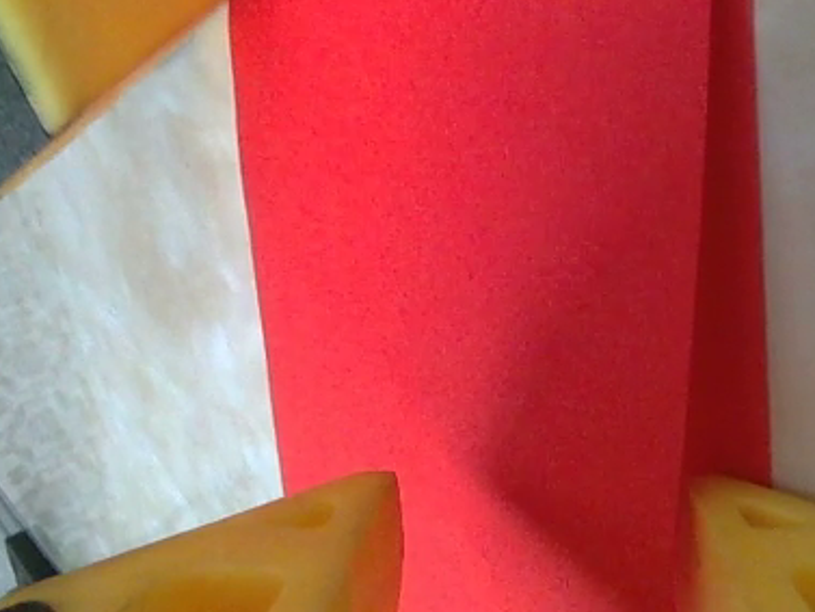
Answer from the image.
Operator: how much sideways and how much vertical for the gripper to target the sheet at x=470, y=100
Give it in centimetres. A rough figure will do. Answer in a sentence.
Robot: For a straight-on approach to the sheet at x=470, y=100, shift the end effector 1 cm to the left and 4 cm up.
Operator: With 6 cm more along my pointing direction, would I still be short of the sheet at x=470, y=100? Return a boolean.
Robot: false
